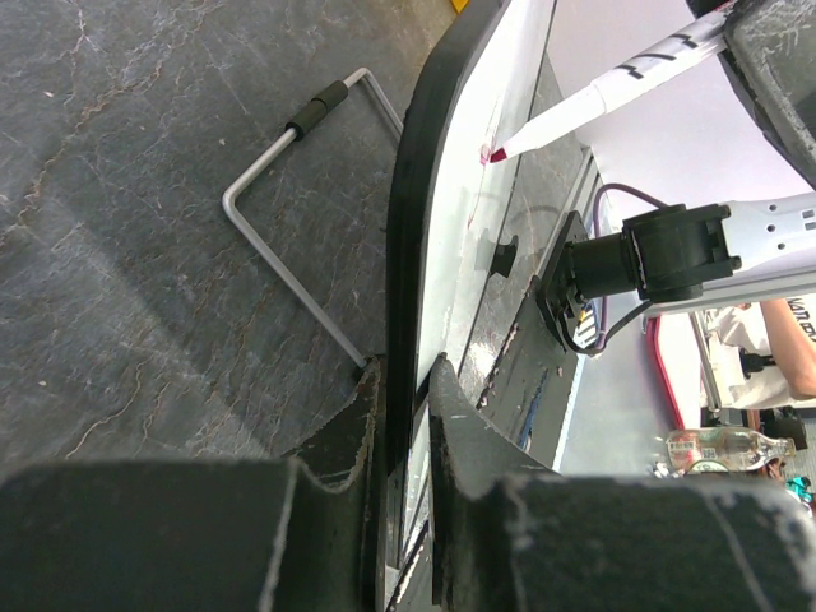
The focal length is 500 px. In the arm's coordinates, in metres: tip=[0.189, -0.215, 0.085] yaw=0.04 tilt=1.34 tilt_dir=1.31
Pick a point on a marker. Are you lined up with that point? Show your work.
Marker: pixel (698, 41)
Spot straight below the gripper: (245, 400)
Offset right in the picture: about 0.010 m
Offset up in the picture: about 0.078 m
Picture right, in the arm's axes = (cos(yaw), sin(yaw)) = (cos(0.04), sin(0.04)) = (0.999, 0.040)
Picture up, in the arm's axes = (-sin(yaw), cos(yaw)) = (-0.040, 0.999)
Move = offset right * picture right + offset up * picture up = 0.010 * (0.999, 0.040) + 0.078 * (-0.040, 0.999) = (0.007, 0.078) m
Target = tip + move = (0.189, -0.215) + (0.007, 0.078) = (0.196, -0.137) m
Distance to move = sqrt(0.007^2 + 0.078^2) = 0.078 m
Lined up (within 0.02 m)? 0.078 >= 0.02, so no
